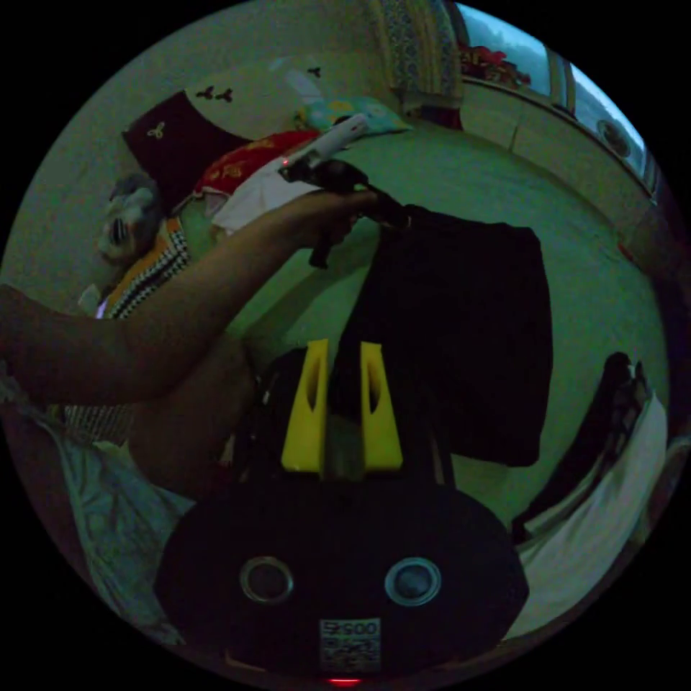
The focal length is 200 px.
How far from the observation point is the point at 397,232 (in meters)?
0.387

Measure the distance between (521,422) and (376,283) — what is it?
1.158 feet

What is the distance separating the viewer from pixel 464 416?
271 mm

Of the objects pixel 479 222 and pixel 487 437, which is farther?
pixel 479 222

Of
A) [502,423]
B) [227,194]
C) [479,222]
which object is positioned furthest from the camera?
[227,194]

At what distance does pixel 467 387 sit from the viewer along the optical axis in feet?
0.921

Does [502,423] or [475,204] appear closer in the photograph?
[502,423]

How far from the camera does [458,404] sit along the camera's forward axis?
0.279 meters

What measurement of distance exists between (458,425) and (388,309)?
0.225 m

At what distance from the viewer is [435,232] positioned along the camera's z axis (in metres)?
0.375

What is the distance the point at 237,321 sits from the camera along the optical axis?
42.1cm

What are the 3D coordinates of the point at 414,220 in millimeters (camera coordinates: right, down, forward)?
(156, -299, 394)

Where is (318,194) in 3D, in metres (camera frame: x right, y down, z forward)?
(-0.038, -0.206, 0.220)

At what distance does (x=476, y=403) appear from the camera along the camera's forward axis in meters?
0.271

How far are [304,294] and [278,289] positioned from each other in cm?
6.8

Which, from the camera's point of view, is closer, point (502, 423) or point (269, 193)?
point (502, 423)

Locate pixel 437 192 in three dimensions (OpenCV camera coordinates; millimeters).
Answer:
(271, -474, 460)

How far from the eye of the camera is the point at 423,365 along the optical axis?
30.7cm

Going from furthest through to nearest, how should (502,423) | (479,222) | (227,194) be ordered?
(227,194) > (479,222) > (502,423)

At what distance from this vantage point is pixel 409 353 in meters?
0.319

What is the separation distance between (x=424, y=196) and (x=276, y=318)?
53.1 cm

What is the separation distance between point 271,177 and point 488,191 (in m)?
0.719

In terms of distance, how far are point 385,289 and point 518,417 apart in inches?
12.65
